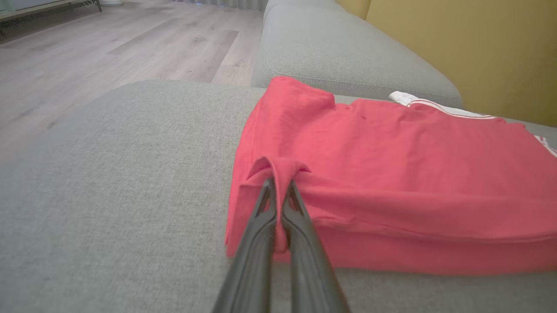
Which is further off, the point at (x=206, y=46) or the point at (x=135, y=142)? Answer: the point at (x=206, y=46)
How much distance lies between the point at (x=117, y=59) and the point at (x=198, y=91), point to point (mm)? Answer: about 1383 millimetres
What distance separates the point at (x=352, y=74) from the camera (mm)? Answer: about 503 millimetres
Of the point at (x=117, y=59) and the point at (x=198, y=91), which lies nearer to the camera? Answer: the point at (x=198, y=91)
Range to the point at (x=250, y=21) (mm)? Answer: about 2390 millimetres
